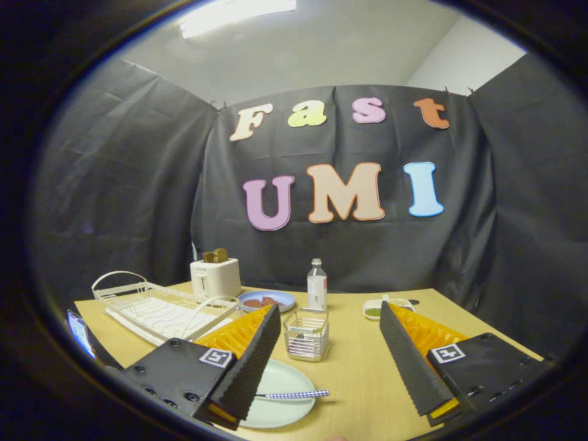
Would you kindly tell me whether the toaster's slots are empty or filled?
The toaster's slots are filled, with bread sticking out of the top.
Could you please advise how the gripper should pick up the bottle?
Grip its sides gently, keeping it upright.
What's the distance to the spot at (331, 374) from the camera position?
Roughly 247 mm.
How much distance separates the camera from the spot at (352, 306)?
572 mm.
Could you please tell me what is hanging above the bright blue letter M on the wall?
The letter M is actually tan or peach rather than blue, and the word "Fast" hangs above it.
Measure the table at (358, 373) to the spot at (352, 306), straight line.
About 345 mm, straight-line.
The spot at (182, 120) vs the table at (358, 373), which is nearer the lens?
The table at (358, 373) is closer.
